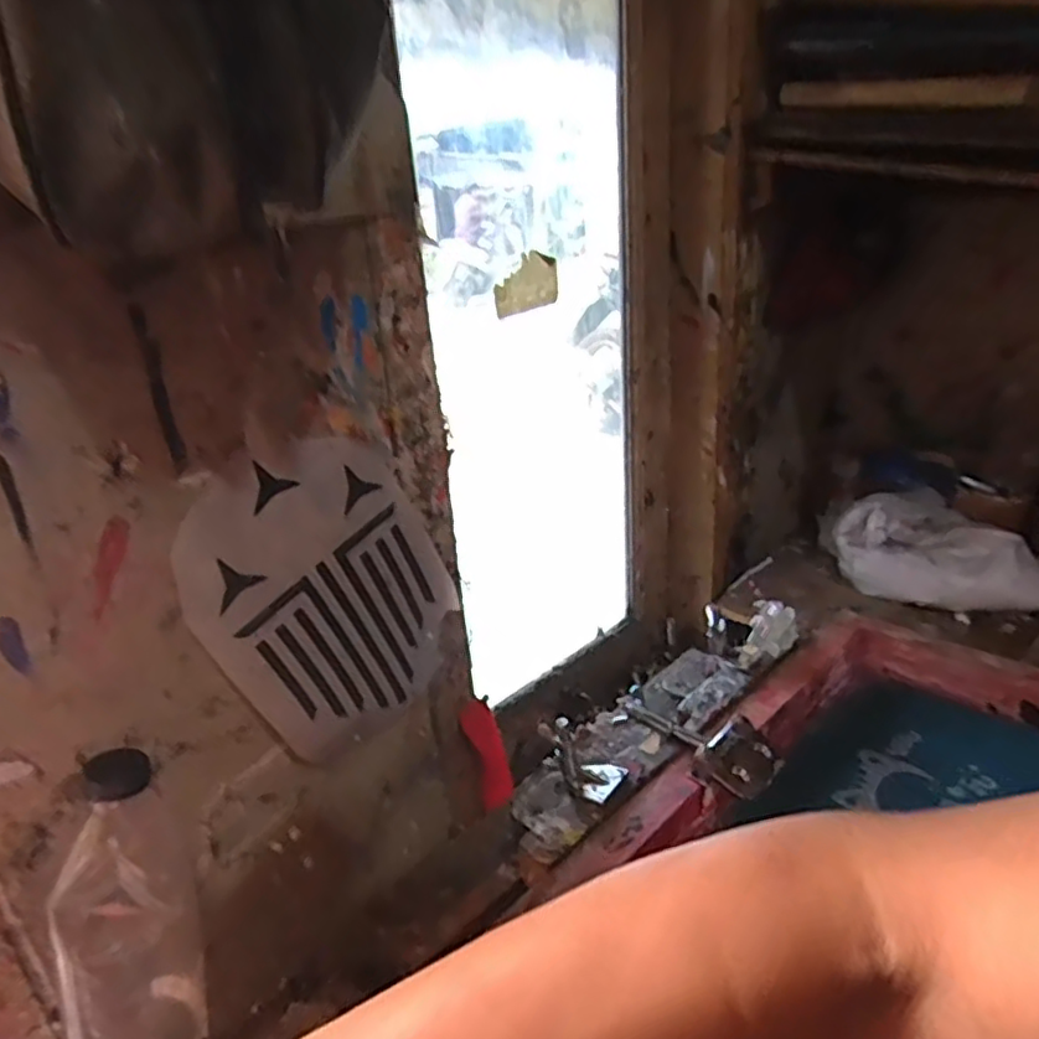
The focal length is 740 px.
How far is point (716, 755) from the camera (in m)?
0.538
